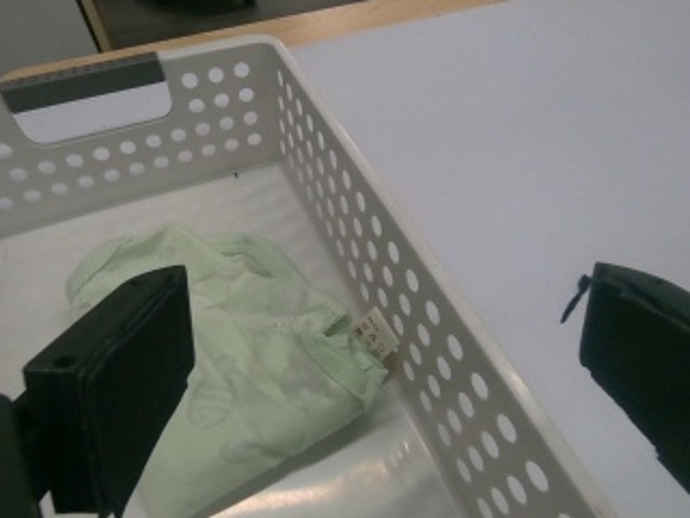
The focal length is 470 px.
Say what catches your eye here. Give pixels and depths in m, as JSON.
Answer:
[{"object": "cloth", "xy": [257, 333], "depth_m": 0.213}, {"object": "basket wall", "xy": [365, 216], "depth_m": 0.202}]

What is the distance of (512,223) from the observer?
28.8 centimetres

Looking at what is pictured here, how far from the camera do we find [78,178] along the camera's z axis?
0.877ft

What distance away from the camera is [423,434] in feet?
0.677

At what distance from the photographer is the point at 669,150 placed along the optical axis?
0.333m

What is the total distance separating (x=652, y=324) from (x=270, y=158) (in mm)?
266

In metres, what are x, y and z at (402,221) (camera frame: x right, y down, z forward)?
(0.021, -0.014, 0.177)

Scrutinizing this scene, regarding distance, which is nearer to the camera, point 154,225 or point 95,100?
point 154,225

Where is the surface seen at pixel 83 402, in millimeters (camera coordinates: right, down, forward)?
(-34, 19, 59)

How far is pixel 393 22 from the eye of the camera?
1.575 feet

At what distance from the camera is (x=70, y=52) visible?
1227mm

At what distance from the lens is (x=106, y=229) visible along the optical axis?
27.7 centimetres

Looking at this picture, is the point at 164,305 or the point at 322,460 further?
the point at 322,460

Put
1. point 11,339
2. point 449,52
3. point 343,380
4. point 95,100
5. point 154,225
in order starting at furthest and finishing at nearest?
point 449,52 > point 95,100 > point 154,225 > point 11,339 > point 343,380

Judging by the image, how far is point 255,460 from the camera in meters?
0.182

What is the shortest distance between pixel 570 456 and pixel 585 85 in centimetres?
34.6

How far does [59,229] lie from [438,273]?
0.766 ft

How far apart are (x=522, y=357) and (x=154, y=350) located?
0.200 meters
